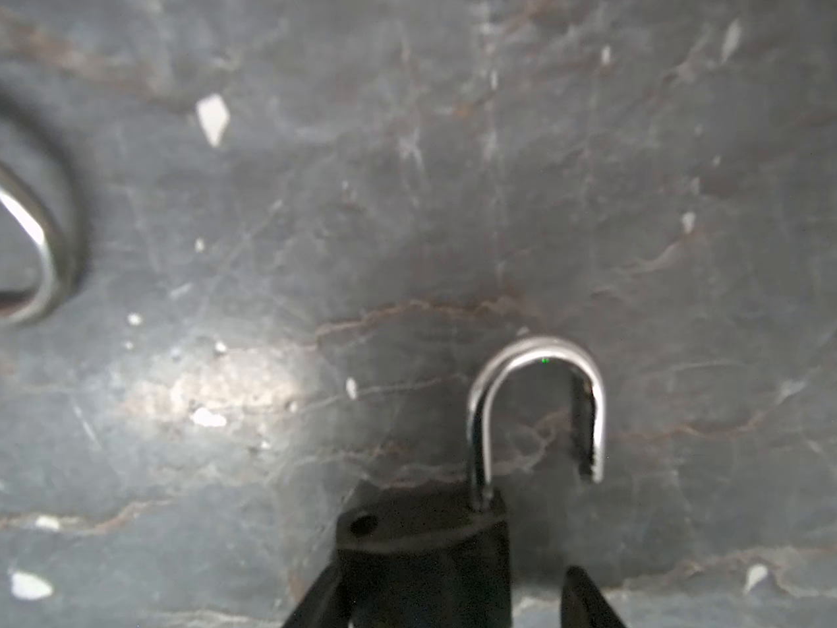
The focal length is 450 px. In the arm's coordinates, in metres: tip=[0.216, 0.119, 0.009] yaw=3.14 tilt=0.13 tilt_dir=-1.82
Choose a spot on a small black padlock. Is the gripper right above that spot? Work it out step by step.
Small black padlock: pixel (430, 580)
Going straight down, the gripper lands at: (451, 587)
Offset right in the picture ~ -0.004 m
Offset up in the picture ~ 0.015 m
Picture right, in the arm's axes = (cos(yaw), sin(yaw)) = (cos(3.14), sin(3.14)) = (-1.000, 0.002)
Picture up, in the arm's axes = (-sin(yaw), cos(yaw)) = (-0.002, -1.000)
Move = offset right * picture right + offset up * picture up = -0.004 * (-1.000, 0.002) + 0.015 * (-0.002, -1.000) = (0.004, -0.015) m
Goal = tip + move = (0.216, 0.119) + (0.004, -0.015) = (0.220, 0.104) m
Length of the move = sqrt(0.004**2 + (-0.015)**2) = 0.016 m
Lined up (within 0.02 m)? 0.016 < 0.02, so yes
